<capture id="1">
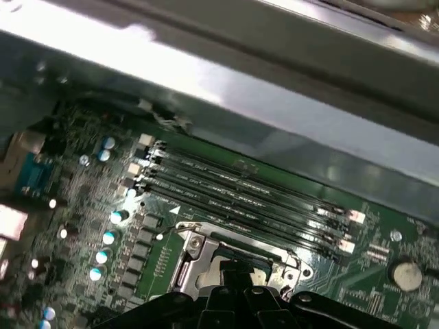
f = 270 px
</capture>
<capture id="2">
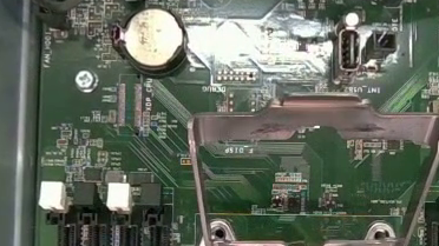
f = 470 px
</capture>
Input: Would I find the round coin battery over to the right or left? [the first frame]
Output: right
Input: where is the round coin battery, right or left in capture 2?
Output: left
